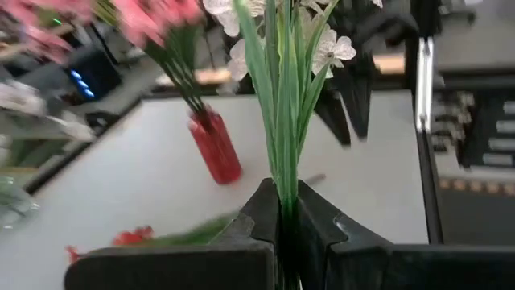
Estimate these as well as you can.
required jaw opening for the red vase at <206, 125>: 4.9 cm.
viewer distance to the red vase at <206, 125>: 38.0 cm.
